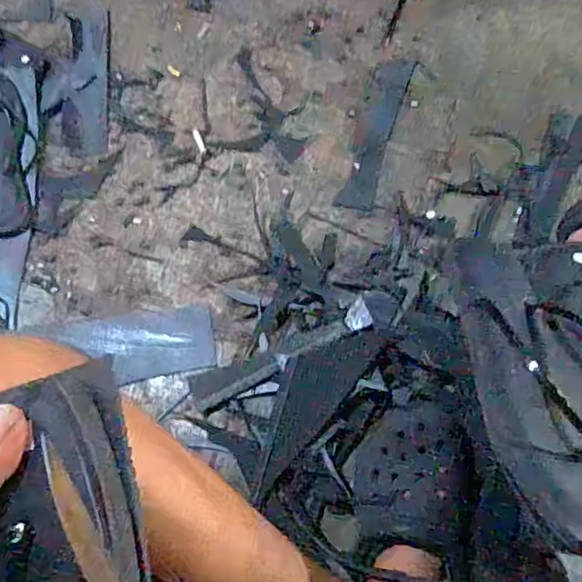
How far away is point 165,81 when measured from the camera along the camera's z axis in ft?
2.673

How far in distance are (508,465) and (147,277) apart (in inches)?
17.96

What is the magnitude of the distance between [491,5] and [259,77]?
34.8cm

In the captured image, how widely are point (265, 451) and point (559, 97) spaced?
0.588m

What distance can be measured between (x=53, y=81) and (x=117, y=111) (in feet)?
0.355

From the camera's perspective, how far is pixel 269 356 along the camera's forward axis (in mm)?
602

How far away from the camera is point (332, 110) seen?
2.504 feet

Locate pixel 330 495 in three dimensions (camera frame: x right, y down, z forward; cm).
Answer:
(3.8, 19.4, 52.3)

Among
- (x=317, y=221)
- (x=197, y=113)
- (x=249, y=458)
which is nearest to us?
(x=249, y=458)

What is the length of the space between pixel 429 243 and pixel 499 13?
0.385 metres

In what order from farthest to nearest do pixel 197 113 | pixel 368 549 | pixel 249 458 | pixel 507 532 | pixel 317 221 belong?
pixel 197 113 > pixel 317 221 > pixel 249 458 > pixel 368 549 > pixel 507 532

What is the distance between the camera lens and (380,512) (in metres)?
0.493

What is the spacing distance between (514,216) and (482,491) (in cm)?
34.7

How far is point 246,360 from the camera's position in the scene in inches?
23.97

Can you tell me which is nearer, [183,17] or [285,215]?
[285,215]

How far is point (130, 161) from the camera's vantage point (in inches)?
30.01

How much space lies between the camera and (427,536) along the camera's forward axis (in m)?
0.457

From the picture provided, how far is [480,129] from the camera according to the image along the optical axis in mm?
718

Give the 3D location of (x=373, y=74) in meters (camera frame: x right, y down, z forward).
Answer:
(0.116, -0.304, 0.772)

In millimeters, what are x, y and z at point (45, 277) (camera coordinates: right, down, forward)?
(-308, -17, 692)

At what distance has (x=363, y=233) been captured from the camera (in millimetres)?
675

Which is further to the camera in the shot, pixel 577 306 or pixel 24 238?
pixel 24 238
